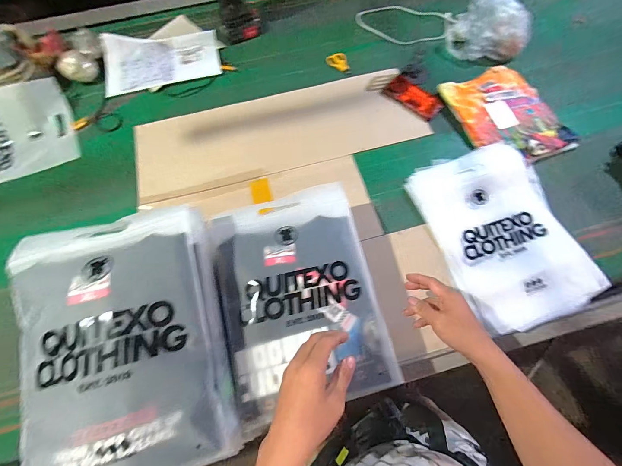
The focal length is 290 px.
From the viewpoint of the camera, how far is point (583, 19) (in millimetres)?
980

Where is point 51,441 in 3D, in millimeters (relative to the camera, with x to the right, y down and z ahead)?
(-303, 244, 339)

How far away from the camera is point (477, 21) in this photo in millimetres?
870

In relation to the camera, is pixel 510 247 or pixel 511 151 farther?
pixel 511 151

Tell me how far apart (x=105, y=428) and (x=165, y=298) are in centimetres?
15.3

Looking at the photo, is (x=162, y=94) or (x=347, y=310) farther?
(x=162, y=94)

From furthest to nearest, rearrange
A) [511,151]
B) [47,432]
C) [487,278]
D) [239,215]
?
[511,151] > [487,278] > [239,215] > [47,432]

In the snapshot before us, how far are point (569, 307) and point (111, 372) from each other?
31.18 inches

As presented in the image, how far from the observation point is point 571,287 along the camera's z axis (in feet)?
1.930

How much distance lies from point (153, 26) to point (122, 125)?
44.8 cm

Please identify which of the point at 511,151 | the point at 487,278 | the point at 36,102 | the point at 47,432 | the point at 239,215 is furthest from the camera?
the point at 36,102

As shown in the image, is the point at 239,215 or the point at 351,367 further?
the point at 239,215

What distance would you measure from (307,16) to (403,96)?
17.44 inches

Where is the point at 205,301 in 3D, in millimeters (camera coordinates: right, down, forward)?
(-149, 97, 410)

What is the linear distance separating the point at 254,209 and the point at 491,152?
23.20 inches

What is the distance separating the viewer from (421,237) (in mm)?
652

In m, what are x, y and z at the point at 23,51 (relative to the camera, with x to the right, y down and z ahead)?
(-0.801, -0.505, 0.811)

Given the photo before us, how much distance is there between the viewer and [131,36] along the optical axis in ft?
3.112

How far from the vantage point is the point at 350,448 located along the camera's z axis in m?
0.550

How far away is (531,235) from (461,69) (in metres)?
0.551

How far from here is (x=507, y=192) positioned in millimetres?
680

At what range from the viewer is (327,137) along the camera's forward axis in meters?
0.864

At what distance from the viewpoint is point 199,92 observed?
0.897m
